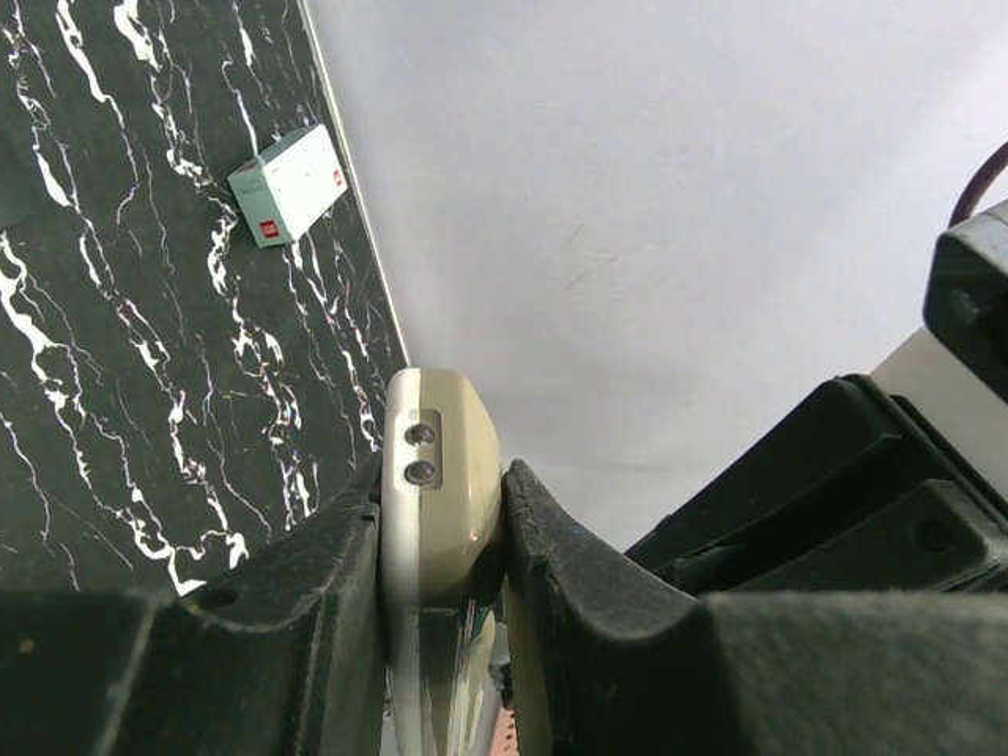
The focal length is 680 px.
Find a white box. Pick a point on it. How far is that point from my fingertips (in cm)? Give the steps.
Where the fingertips would meet: at (447, 465), depth ≈ 14.9 cm
White box: at (287, 185), depth ≈ 49.3 cm
Ahead = object depth − fingertip depth = 49.3 − 14.9 = 34.4 cm
Right of the fingertips ≈ -12.2 cm
Down from the fingertips ≈ -16.3 cm
Distance = √(ahead² + right² + down²) = √(34.4² + (-12.2)² + (-16.3)²) = 40.0 cm
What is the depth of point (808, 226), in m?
0.635
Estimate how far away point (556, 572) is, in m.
0.083
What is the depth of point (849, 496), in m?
0.183
